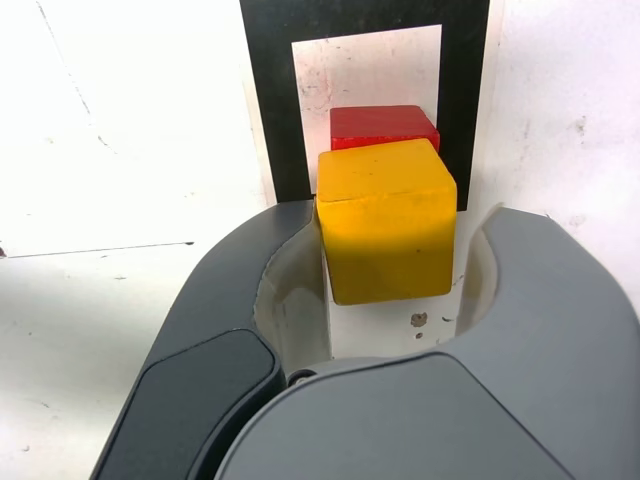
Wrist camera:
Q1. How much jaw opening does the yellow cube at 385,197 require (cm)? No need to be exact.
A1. Around 4 centimeters

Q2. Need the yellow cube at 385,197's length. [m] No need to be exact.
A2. Around 0.05 meters

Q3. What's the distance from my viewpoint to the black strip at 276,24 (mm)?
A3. Around 156 millimeters

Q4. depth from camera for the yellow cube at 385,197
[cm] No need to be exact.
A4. Around 11 centimeters

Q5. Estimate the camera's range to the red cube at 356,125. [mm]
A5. Around 153 millimeters

